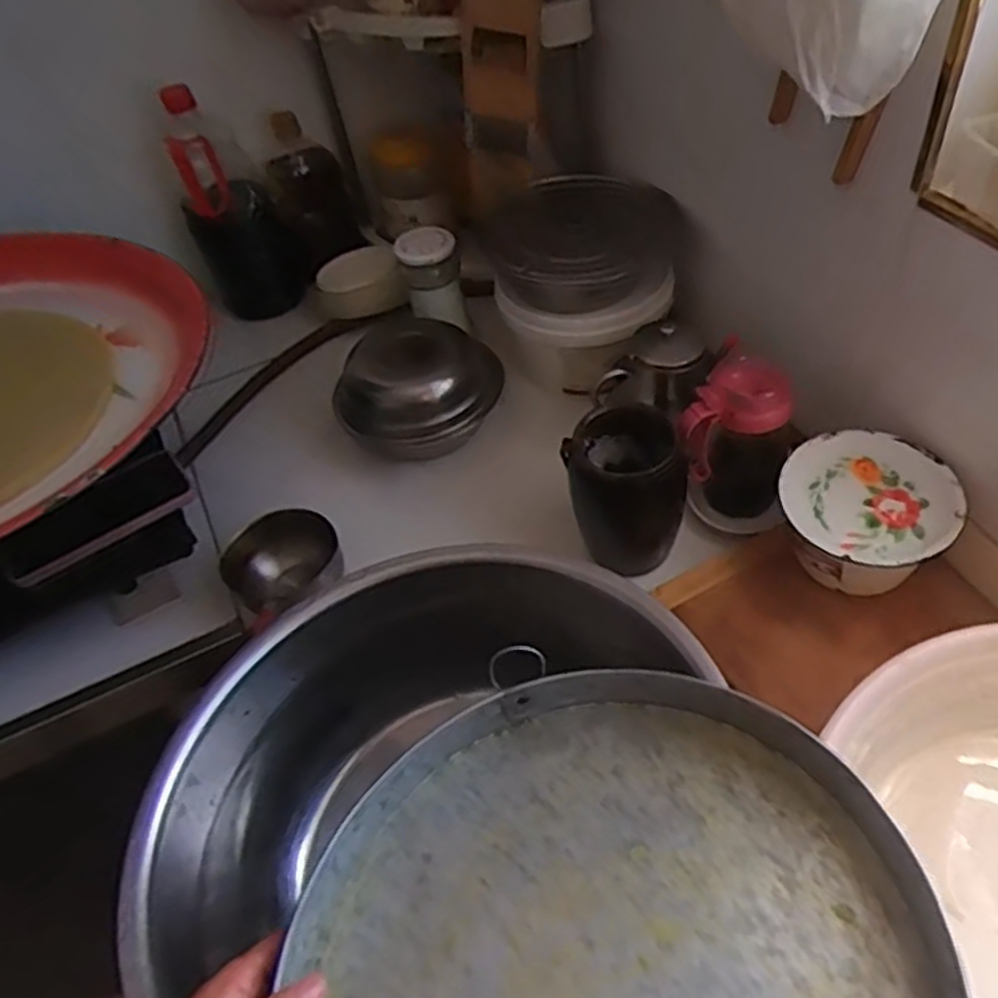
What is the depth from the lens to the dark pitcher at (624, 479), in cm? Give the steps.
Edge pixels: (626, 404), (626, 577)
True size across the view ≈ 16.5 cm
Apparent size = 577 - 404 = 173 px
Focal length ≈ 790 px
Depth = focal length · true size / apparent size = 790 · 16.5 / 173 = 75.3 cm
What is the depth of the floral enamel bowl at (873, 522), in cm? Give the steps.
Edge pixels: (780, 507), (967, 507)
True size across the view ≈ 16.6 cm
Apparent size = 967 - 780 = 187 px
Depth = focal length · true size / apparent size = 790 · 16.6 / 187 = 70.1 cm
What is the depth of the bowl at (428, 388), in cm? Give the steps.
Edge pixels: (334, 388), (503, 388)
True size across the view ≈ 18.8 cm
Apparent size = 503 - 334 = 169 px
Depth = focal length · true size / apparent size = 790 · 18.8 / 169 = 87.9 cm
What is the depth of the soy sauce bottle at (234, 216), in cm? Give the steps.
Edge pixels: (175, 82), (282, 315)
True size across the view ≈ 32.5 cm
Apparent size = √((282 - 175)² + (315 - 82)²) = 256 px
Depth = focal length · true size / apparent size = 790 · 32.5 / 256 = 100.3 cm
